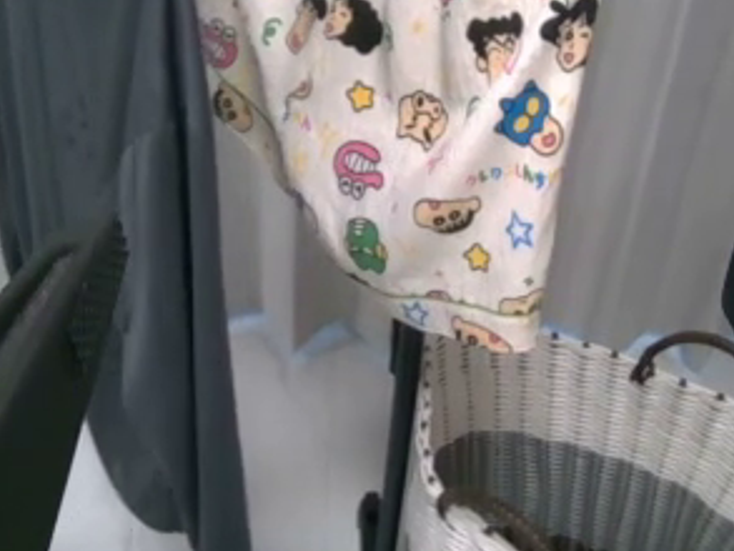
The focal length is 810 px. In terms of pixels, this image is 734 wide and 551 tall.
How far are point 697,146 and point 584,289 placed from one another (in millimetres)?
353

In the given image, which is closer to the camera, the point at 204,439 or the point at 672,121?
the point at 204,439

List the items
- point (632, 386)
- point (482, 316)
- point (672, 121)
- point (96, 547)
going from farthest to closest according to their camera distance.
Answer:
point (672, 121) > point (96, 547) > point (632, 386) > point (482, 316)

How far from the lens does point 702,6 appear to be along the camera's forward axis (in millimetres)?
1291

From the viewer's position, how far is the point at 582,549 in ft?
3.36

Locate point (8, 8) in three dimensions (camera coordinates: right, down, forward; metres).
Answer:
(-0.284, -0.212, 0.633)

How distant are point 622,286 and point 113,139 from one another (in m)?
1.26

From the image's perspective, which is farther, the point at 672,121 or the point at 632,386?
the point at 672,121

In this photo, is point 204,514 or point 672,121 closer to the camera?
point 204,514

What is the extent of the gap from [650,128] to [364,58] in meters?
0.92

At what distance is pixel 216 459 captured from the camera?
630 mm

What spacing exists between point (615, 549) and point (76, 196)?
2.490 ft

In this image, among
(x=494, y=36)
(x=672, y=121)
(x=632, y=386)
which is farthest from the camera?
(x=672, y=121)

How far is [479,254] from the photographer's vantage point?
0.64m

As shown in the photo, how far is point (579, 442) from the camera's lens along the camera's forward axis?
96.4 centimetres

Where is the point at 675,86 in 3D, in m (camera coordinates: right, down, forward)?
(0.526, -0.324, 1.373)

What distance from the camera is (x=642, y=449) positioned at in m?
0.93

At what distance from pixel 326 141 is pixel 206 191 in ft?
0.60

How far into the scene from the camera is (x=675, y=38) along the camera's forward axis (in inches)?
51.76

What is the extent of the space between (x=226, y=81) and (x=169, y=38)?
1.116 feet

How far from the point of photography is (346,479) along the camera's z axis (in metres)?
1.29

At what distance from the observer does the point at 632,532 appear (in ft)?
3.22

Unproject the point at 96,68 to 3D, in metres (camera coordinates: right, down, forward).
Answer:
(-0.196, -0.150, 0.582)
